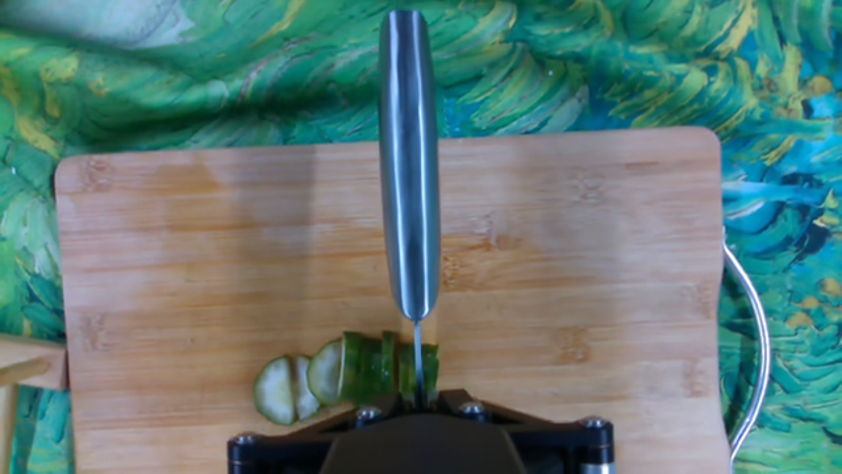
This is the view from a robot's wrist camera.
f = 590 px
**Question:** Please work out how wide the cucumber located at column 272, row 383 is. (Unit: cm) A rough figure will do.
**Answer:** 2 cm

